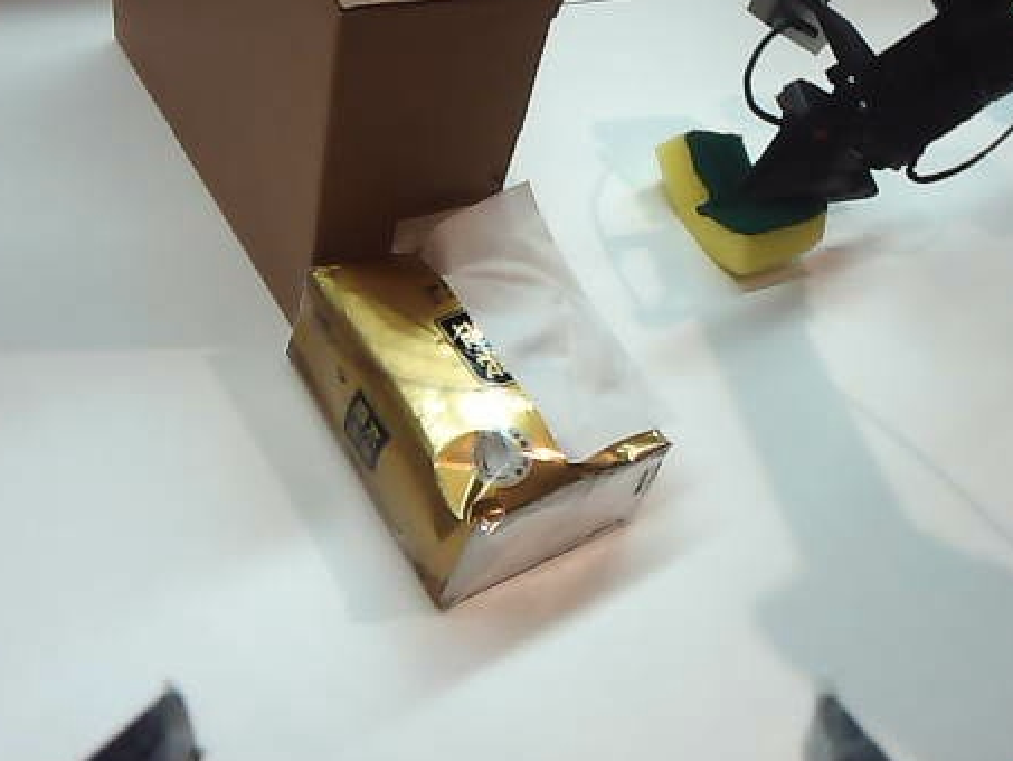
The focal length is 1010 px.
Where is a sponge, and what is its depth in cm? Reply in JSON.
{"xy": [748, 233], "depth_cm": 57.2}
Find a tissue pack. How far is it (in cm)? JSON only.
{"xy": [479, 495], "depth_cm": 36.2}
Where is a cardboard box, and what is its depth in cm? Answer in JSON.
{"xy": [332, 25], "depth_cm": 34.2}
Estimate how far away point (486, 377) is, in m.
0.390
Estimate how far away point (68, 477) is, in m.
0.379
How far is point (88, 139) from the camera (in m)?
0.501
